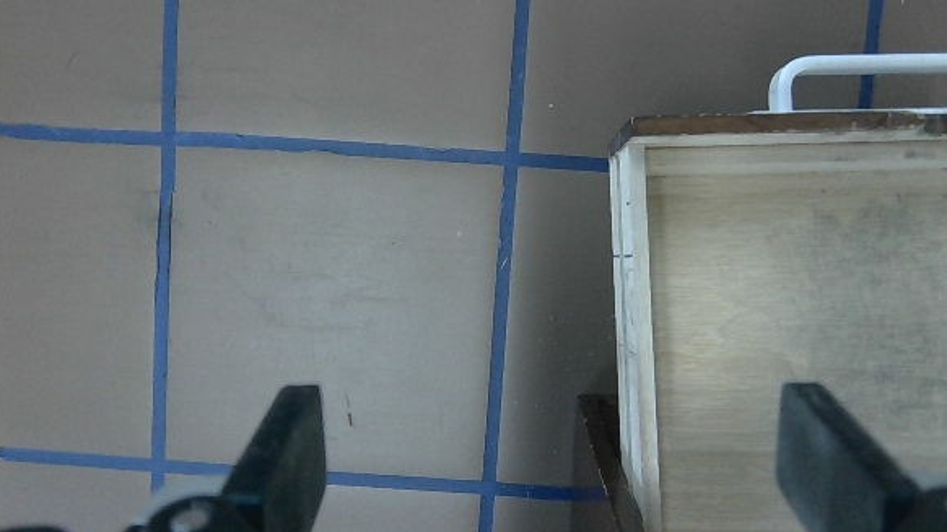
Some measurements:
Relative to the end effector, the white bar handle falls on the right.
The estimated depth of the white bar handle from the camera is 0.390 m.
The up/down move of the end effector in its own frame that lines it up with the white bar handle is 0.063 m up.
